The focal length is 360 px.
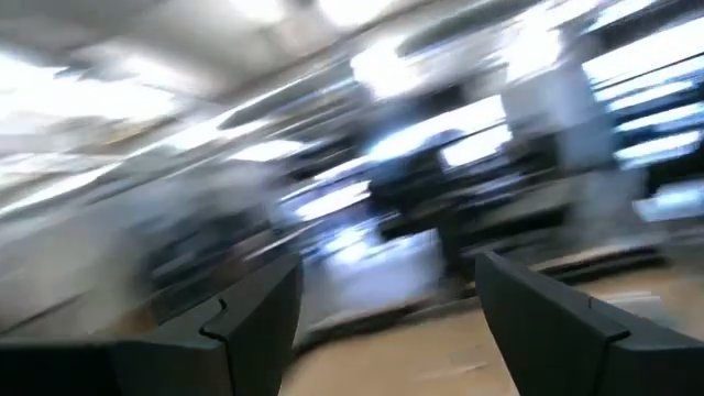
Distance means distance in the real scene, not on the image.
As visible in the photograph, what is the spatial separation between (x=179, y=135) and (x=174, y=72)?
0.821 metres

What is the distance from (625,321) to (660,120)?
10.599 ft

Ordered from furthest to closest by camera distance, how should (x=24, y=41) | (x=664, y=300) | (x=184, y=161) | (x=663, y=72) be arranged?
(x=184, y=161) → (x=663, y=72) → (x=24, y=41) → (x=664, y=300)

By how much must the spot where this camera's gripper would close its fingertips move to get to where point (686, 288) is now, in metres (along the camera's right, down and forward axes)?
(0.489, 0.112, 0.421)

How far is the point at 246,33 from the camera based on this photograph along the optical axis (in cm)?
249.0

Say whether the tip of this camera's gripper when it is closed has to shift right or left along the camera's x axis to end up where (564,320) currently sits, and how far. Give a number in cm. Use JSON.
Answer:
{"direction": "right", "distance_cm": 3.0}

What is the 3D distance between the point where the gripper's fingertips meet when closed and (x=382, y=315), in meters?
0.724

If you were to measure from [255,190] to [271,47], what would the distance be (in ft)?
4.213

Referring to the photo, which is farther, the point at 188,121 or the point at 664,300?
the point at 188,121

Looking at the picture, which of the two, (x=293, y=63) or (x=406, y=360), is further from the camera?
(x=293, y=63)

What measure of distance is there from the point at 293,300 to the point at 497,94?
10.221 ft

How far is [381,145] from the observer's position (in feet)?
10.066

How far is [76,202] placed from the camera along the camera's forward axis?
3.124 meters

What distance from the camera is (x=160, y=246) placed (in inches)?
130.26

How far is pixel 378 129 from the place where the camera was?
120.79 inches

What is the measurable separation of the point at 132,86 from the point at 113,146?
0.759 meters

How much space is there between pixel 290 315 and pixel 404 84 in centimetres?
307.1

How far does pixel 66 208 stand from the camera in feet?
10.084

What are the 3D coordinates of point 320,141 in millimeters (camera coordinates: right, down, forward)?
(-306, -538, 3182)

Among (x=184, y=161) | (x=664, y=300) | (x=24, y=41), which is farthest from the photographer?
(x=184, y=161)

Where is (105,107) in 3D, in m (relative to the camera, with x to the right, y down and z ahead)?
(-1.827, -0.690, 2.576)

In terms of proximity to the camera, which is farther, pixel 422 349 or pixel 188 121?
pixel 188 121

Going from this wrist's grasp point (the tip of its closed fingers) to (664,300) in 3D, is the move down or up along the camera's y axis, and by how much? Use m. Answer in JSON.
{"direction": "down", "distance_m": 0.126}

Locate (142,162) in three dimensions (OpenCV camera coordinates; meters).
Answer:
(-1.955, -0.363, 3.253)

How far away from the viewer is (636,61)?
8.452 feet

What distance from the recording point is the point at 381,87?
298.8 cm

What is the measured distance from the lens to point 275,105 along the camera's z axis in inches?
122.77
